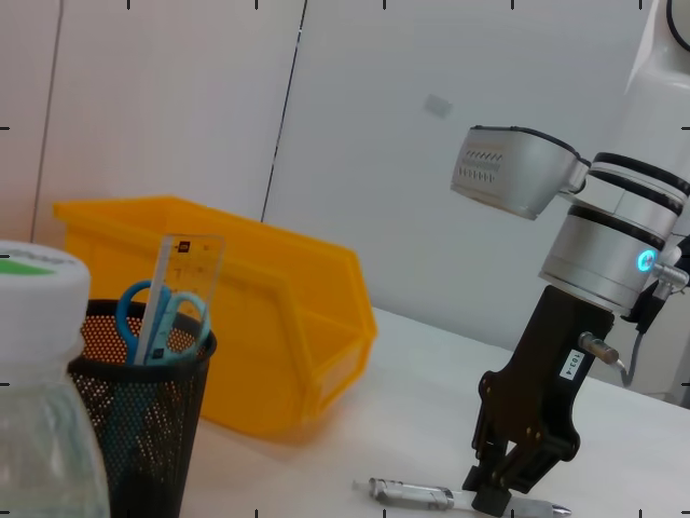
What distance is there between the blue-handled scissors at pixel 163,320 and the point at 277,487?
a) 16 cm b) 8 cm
a)

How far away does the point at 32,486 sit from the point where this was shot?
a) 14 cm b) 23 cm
a)

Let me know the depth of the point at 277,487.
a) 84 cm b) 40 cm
b)

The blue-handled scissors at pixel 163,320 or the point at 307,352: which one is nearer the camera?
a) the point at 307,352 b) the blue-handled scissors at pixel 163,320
b)

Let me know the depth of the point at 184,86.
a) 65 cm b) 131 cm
a)

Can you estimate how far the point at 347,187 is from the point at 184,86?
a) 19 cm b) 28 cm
b)

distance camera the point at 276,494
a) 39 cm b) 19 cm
a)

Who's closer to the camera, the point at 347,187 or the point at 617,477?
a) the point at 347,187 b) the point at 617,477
b)

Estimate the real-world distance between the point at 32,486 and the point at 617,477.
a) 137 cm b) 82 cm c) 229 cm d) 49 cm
d)

